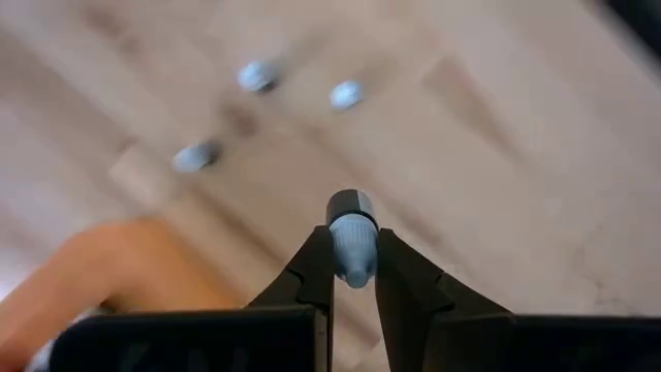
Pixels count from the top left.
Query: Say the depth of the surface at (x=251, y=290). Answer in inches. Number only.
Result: 11.8
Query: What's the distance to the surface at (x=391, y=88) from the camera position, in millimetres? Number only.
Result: 272
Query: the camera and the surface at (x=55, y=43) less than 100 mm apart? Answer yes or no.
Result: no
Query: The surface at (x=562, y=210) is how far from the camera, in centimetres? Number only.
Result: 28.8
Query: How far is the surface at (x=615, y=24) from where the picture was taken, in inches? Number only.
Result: 10.3
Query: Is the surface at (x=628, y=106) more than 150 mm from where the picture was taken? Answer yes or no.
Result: yes
